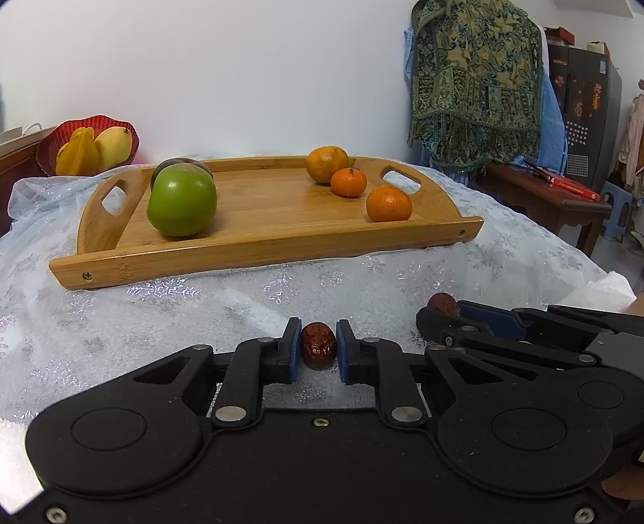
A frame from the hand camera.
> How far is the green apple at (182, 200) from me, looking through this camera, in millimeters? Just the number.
201
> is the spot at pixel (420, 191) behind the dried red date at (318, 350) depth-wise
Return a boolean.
true
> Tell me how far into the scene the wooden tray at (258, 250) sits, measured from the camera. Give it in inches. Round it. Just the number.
8
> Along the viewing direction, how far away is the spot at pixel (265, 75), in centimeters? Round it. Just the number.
61
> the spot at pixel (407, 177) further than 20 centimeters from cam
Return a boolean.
true
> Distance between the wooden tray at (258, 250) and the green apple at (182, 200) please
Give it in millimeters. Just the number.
69
